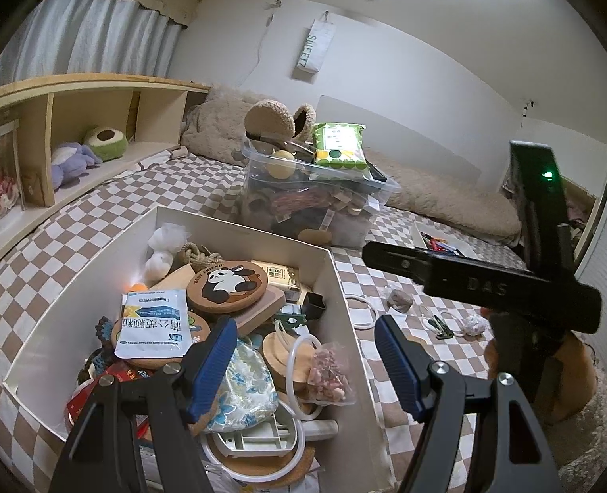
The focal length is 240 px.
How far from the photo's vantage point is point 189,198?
58.9 cm

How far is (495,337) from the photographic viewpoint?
0.118 m

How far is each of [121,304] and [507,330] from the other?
36.9 centimetres

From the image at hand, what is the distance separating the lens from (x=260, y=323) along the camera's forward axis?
0.249m

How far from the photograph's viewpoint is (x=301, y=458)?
0.145 meters

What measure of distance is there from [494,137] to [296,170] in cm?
158.1

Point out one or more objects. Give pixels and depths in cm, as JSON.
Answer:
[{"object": "blue-and-white sachet", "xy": [156, 325], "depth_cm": 17.2}, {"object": "white cardboard box", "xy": [351, 354], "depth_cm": 20.1}, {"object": "panda coaster", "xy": [227, 286], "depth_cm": 26.0}]

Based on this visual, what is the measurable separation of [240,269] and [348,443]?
0.734ft

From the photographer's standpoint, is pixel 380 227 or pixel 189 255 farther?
pixel 380 227

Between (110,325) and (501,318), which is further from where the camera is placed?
(110,325)

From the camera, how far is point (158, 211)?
298 millimetres

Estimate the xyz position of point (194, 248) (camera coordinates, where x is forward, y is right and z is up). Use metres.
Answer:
(0.312, -0.149, -0.002)

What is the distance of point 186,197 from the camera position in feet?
1.910

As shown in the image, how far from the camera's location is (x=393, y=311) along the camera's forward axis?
0.429 m

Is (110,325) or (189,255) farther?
(189,255)

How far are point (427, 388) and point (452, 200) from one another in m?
1.212

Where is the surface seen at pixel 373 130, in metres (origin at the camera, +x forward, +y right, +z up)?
(1.193, 0.382, 0.641)

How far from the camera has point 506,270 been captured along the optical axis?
9.0 centimetres
